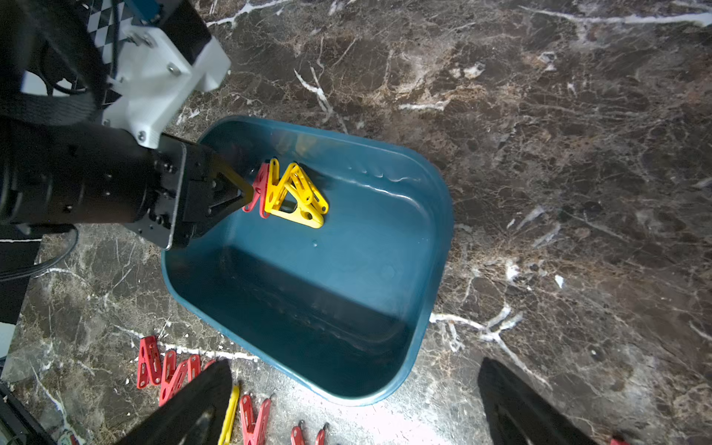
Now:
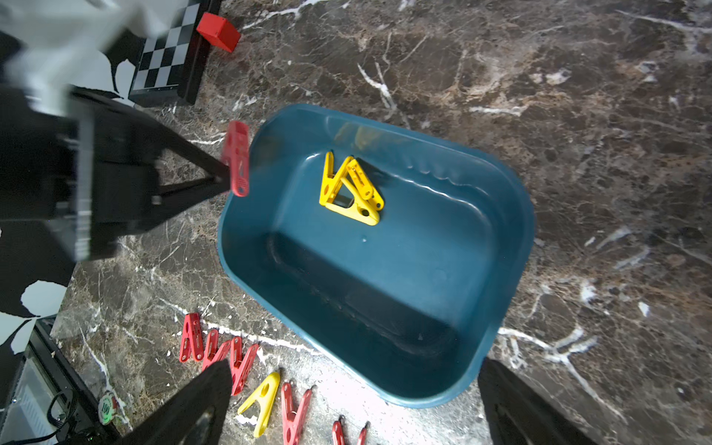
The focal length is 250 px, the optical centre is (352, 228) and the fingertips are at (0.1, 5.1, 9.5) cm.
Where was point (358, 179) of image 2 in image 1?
[300, 184]
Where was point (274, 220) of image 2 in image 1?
[225, 234]
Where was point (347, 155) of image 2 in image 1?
[290, 162]
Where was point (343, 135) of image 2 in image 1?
[284, 143]
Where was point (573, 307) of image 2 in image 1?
[500, 287]
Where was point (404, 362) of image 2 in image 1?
[357, 360]
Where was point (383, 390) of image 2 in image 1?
[333, 394]
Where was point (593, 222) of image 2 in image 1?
[513, 205]
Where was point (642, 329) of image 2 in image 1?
[559, 300]
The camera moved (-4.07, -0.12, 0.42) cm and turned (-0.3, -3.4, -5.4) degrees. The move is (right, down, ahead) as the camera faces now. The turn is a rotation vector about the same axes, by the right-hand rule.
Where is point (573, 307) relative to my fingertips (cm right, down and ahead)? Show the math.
Same point in image 1: (500, 287)
Lens distortion: small
With the camera's turn undone = (500, 287) rotated by (0.3, 3.4, 5.4) degrees = (514, 303)
Parallax in x = 514 − 573 = -59 px
Pixels from centre = 514 − 352 = 162 px
Depth = (focal length × move right − pixels from centre × move ahead) / parallax = (250 × (-4.07) − 162 × 0.42) / (-59) = (-1017.5 − 68.04) / (-59) = -1085.54 / (-59) = 18.4 cm
Right of the camera ≈ 16.3 cm
Down from the camera ≈ 5.5 cm
Offset = (right, down, depth) − fingertips = (16.3, 5.5, 18.4) − (0.1, 5.1, 9.5) = (16.2, 0.4, 8.9) cm
Would closing now pinch that exact spot? no
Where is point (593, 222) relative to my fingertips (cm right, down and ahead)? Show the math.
Same point in image 1: (513, 205)
Lens distortion: small
With the camera's turn undone = (513, 205) rotated by (0.3, 3.4, 5.4) degrees = (536, 219)
Parallax in x = 536 − 593 = -57 px
Pixels from centre = 536 − 352 = 184 px
Depth = (focal length × move right − pixels from centre × move ahead) / parallax = (250 × (-4.07) − 184 × 0.42) / (-57) = (-1017.5 − 77.28) / (-57) = -1094.78 / (-57) = 19.2 cm
Right of the camera = (x − centre x) × depth / focal length = (593 − 352) × 19.2 / 250 = 18.5 cm
Down from the camera = (y − centre y) × depth / focal length = (222 − 228) × 19.2 / 250 = -0.5 cm
Offset = (right, down, depth) − fingertips = (18.5, -0.5, 19.2) − (0.1, 5.1, 9.5) = (18.4, -5.6, 9.7) cm
Would closing now pinch that exact spot? no
